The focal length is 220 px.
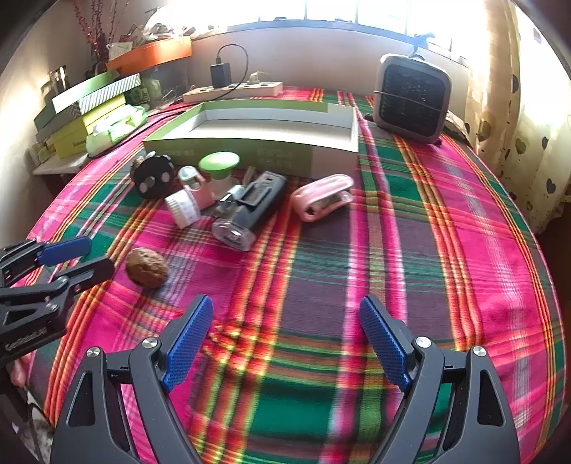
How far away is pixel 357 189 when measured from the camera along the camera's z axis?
7.32 inches

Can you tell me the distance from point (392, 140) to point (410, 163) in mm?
65

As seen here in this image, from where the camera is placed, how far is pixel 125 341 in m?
0.099

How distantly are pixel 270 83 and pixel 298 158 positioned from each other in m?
0.388

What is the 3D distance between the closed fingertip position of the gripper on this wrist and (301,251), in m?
0.034

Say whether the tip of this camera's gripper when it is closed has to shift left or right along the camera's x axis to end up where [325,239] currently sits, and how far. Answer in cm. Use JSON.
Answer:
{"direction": "right", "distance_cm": 2.8}

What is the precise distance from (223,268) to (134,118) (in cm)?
42.2

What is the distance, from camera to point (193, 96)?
43.9 cm

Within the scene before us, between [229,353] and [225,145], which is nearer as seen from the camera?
[229,353]

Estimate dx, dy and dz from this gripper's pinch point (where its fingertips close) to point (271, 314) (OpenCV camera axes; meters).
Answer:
(-0.008, 0.005, -0.013)

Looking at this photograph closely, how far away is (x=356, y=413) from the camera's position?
0.078 metres

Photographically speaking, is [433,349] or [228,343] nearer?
[433,349]

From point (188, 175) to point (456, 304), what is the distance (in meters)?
0.230

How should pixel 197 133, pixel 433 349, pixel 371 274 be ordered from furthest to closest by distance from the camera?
pixel 197 133 > pixel 371 274 > pixel 433 349

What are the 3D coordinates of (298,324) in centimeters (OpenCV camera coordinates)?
(0.8, 4.6, 11.2)

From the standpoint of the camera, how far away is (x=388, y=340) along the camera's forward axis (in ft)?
0.247

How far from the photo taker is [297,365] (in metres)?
0.097

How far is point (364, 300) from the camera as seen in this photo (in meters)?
0.105

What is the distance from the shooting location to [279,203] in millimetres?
174

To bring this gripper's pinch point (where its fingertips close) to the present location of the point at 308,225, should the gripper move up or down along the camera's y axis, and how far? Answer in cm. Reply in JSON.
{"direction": "up", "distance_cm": 4.7}

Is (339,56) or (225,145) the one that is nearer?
(225,145)

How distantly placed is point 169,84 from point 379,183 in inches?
26.42

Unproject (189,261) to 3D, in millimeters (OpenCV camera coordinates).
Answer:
(-64, 15, 139)

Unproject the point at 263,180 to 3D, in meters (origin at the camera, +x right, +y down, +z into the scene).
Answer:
(-0.016, -0.045, 0.161)

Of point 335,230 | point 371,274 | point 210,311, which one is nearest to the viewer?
point 210,311

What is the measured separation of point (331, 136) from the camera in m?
0.253

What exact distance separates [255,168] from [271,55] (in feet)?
1.737
